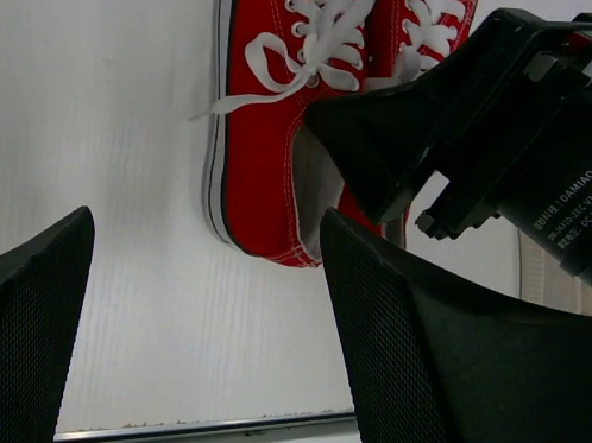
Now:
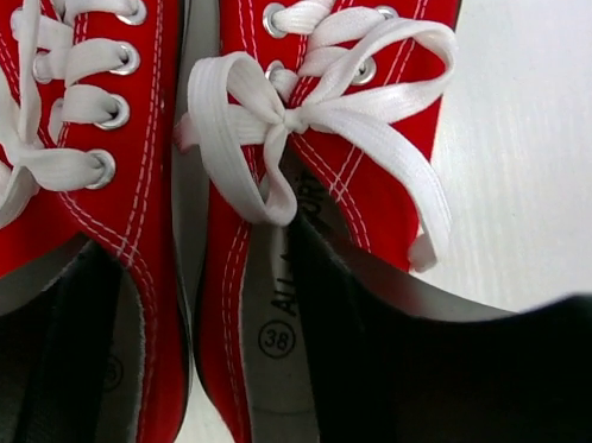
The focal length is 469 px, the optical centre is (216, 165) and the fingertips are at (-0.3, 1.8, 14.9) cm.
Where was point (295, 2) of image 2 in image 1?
[410, 45]
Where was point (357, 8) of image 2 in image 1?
[428, 57]
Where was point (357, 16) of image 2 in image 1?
[428, 59]
